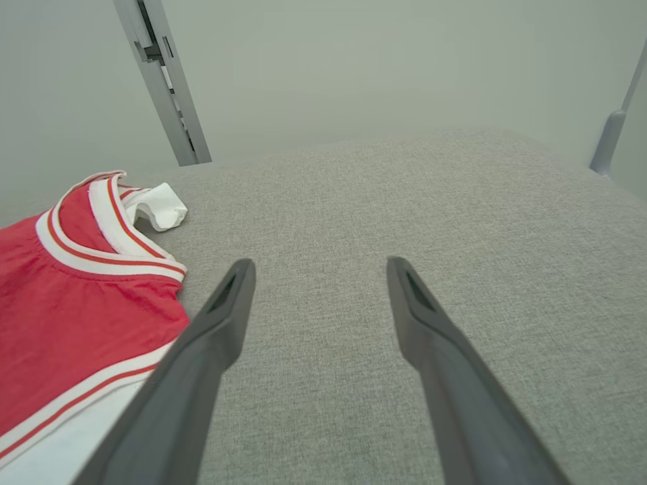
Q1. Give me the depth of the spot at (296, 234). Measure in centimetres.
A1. Roughly 27.6 cm.

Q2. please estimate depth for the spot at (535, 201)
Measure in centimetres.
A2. Estimated at 29.3 cm.

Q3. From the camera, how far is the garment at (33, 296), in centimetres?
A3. 20.9 cm, roughly.

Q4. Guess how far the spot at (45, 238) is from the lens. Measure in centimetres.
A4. Around 23.6 cm.

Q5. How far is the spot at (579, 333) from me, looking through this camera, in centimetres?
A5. I'd say 19.0 cm.

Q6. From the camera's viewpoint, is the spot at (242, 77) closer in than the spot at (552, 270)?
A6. No.

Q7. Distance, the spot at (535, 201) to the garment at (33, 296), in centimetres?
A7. roughly 39.4 cm

